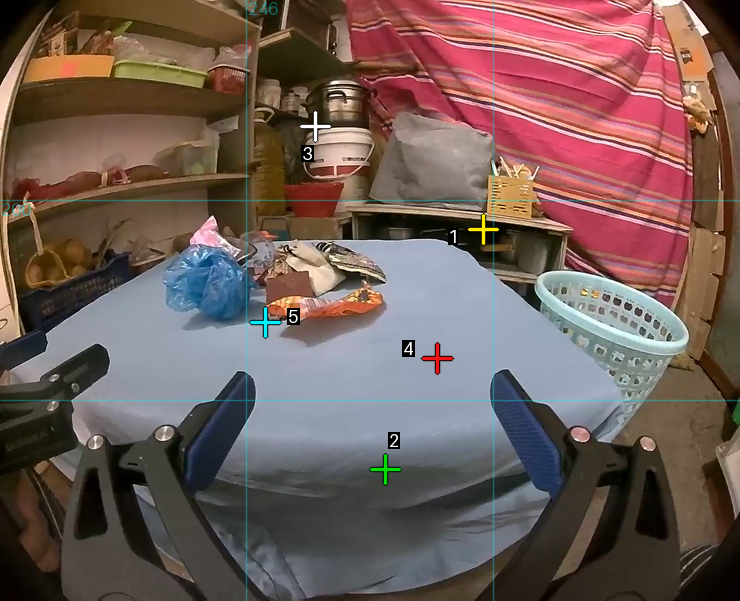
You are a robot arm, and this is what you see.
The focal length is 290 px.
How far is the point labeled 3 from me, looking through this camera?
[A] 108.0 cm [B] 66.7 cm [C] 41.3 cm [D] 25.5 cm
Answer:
[A]
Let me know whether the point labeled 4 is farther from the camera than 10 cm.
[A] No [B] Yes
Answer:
[B]
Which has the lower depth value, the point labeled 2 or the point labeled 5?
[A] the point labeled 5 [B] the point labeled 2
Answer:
[B]
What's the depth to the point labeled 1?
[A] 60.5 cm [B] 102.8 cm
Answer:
[B]
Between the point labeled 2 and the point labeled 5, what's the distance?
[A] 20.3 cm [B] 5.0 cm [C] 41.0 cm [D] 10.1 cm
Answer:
[A]
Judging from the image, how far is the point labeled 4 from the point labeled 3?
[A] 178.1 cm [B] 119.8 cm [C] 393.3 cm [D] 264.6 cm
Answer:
[B]
